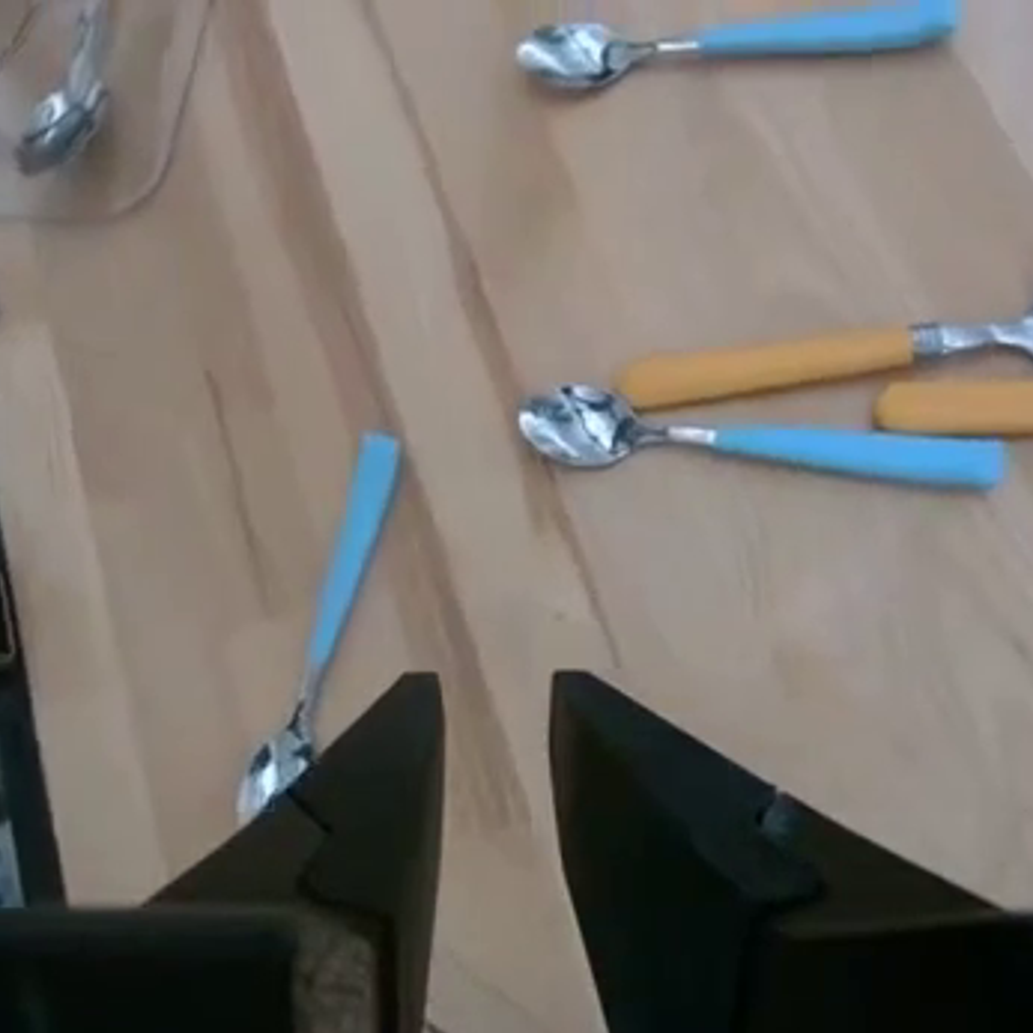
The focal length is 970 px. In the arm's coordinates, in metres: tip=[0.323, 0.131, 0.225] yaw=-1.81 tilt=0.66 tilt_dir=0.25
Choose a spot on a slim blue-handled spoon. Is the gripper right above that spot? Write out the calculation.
Slim blue-handled spoon: pixel (332, 610)
Spot straight below the gripper: (667, 740)
Offset right in the image: about -0.119 m
Offset up in the image: about 0.048 m
Image right, in the arm's axes = (cos(yaw), sin(yaw)) = (cos(-1.81), sin(-1.81)) = (-0.237, -0.972)
Image up, in the arm's axes = (-sin(yaw), cos(yaw)) = (0.972, -0.237)
Move = offset right * image right + offset up * image up = -0.119 * (-0.237, -0.972) + 0.048 * (0.972, -0.237) = (0.075, 0.104) m
New position = tip + move = (0.323, 0.131) + (0.075, 0.104) = (0.398, 0.235) m
Distance to move = sqrt(0.075^2 + 0.104^2) = 0.128 m
Lined up (within 0.02 m)? 0.128 >= 0.02, so no
